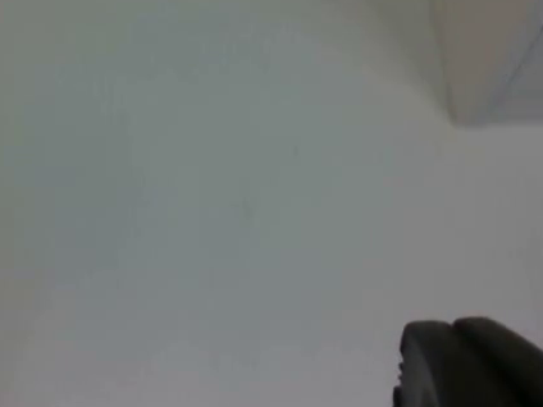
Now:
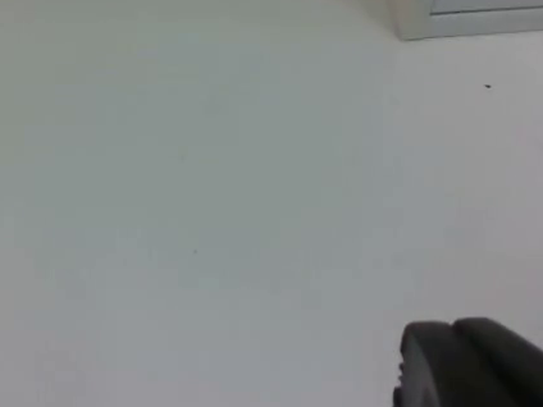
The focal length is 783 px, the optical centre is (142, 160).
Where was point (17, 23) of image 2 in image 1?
[16, 93]
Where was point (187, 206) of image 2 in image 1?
[215, 362]
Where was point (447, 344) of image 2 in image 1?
on the gripper
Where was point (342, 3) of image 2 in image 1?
[384, 86]
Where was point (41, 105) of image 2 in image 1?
[49, 212]
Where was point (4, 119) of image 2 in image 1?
[7, 230]
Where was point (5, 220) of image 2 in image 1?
[14, 372]
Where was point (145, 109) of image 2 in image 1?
[165, 224]
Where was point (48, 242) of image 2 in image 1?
[63, 404]
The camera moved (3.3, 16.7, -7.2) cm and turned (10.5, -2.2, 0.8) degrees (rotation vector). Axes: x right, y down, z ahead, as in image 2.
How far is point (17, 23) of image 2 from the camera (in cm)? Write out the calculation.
Same point in image 1: (16, 93)
Lens distortion: small
Corrected for the turn = (16, 93) rotated by (-10.5, 2.2, -0.8) degrees = (47, 238)
Parallax in y = 238 - 23 = 215 px
Pixels from centre = 238 - 160 = 78 px
Depth = (focal length * move down - pixels from centre * move ahead) / parallax = (783 * 16.7 - 78 * (-7.2)) / 215 = (13076.1 - (-561.6)) / 215 = 13637.7 / 215 = 63.4 cm
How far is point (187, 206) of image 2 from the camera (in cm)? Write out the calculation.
Same point in image 1: (215, 362)
Lens distortion: small
Corrected for the turn = (215, 362) rotated by (-10.5, 2.2, -0.8) degrees = (256, 525)
Parallax in y = 525 - 206 = 319 px
Pixels from centre = 525 - 160 = 365 px
Depth = (focal length * move down - pixels from centre * move ahead) / parallax = (783 * 16.7 - 365 * (-7.2)) / 319 = (13076.1 - (-2628)) / 319 = 15704.1 / 319 = 49.2 cm
